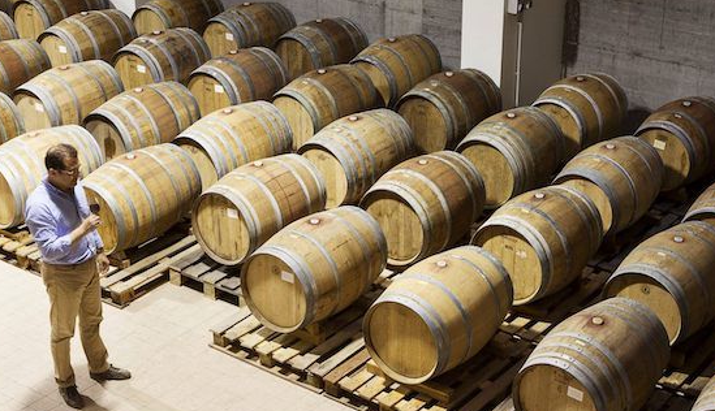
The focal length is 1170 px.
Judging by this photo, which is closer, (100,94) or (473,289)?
(473,289)

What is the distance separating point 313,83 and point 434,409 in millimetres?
4548

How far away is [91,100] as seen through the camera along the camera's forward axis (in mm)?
12001

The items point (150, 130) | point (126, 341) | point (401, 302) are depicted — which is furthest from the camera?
point (150, 130)

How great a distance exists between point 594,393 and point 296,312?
249 centimetres

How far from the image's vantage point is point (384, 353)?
8.21m

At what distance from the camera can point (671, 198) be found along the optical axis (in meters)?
11.1

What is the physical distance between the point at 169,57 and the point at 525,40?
398 centimetres

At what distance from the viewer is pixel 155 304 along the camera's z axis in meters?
9.84

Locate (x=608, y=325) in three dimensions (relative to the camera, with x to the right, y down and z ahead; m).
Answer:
(1.59, 0.76, 7.40)

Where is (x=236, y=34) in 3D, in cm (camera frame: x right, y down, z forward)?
(-144, -203, 1382)

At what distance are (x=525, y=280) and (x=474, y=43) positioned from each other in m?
3.84

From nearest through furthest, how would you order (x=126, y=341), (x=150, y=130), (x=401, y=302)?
(x=401, y=302)
(x=126, y=341)
(x=150, y=130)

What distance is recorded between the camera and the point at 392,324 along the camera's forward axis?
806 centimetres

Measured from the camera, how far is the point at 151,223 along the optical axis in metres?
10.1

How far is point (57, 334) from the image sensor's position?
26.9 feet

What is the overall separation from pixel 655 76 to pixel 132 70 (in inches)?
225

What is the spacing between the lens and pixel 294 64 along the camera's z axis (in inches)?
529

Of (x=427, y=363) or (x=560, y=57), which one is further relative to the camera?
(x=560, y=57)

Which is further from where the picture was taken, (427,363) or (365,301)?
(365,301)

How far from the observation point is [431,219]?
9365mm

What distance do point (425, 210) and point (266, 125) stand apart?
2227 millimetres

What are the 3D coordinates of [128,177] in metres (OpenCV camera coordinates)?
(-1.96, -0.24, 9.97)
